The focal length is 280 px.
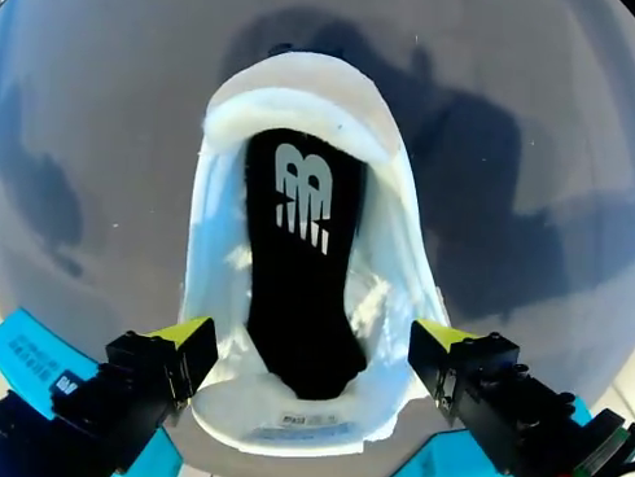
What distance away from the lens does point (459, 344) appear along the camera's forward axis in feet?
0.256

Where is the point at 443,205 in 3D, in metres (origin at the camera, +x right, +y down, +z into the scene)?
(0.088, -0.022, 0.177)

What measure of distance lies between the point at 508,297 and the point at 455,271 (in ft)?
0.235

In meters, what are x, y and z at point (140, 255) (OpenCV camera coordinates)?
(-0.157, 0.018, 0.207)

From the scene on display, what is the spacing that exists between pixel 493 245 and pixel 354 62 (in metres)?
0.169

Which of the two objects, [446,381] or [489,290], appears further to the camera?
[489,290]

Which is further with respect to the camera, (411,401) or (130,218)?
(411,401)

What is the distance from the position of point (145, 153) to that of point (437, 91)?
0.713 feet

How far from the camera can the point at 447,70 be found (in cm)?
14.3

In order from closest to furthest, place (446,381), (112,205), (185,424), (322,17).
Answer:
(446,381)
(322,17)
(112,205)
(185,424)

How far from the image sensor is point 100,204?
193 mm

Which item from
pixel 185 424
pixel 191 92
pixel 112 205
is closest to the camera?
pixel 191 92

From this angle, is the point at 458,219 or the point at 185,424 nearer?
the point at 458,219

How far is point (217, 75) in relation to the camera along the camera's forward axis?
0.154 meters

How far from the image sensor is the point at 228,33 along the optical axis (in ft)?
0.466

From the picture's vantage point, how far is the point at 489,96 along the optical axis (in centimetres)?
14.6

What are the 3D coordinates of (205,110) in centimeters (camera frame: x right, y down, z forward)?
(-7.7, -8.7, 16.3)

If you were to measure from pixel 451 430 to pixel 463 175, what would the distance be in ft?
1.135

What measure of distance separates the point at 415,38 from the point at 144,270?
0.285 m

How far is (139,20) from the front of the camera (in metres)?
0.134

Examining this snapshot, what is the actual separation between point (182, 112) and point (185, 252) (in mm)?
108

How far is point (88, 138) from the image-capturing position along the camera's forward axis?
0.171 meters

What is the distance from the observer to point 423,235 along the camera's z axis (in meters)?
0.185
